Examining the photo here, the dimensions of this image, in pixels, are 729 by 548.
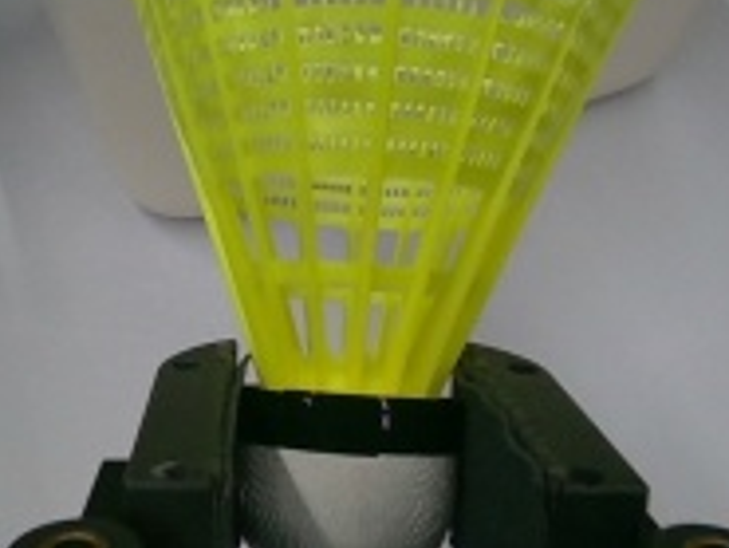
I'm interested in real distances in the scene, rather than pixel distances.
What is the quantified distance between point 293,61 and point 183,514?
0.134ft

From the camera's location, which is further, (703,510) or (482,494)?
(703,510)

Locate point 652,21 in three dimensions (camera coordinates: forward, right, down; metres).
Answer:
(0.344, 0.105, -0.093)

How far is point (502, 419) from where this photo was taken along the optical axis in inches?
3.36

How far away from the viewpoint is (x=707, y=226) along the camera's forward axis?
13.99 inches

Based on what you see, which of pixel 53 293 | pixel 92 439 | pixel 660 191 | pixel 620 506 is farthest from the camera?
pixel 660 191

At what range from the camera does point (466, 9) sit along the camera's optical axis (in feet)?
0.254

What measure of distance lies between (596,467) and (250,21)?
0.050 meters

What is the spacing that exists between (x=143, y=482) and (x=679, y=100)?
36.9 centimetres

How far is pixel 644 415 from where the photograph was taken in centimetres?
30.5

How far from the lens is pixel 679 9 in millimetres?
346

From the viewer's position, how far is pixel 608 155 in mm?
370

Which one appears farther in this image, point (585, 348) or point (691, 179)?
point (691, 179)

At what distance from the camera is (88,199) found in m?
0.332

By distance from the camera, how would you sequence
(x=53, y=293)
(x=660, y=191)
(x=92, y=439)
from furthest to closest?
(x=660, y=191), (x=53, y=293), (x=92, y=439)

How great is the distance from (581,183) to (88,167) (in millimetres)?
199

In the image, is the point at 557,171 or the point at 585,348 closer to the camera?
the point at 585,348

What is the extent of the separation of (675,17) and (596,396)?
0.488 ft

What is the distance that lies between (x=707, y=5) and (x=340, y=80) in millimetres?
397

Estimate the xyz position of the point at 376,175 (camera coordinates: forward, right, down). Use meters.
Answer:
(0.078, 0.001, -0.009)

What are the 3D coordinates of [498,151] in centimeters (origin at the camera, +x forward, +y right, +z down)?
(8.3, 1.2, -1.1)

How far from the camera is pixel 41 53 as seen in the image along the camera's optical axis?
37.2 centimetres

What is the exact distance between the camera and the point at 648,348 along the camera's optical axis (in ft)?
1.053
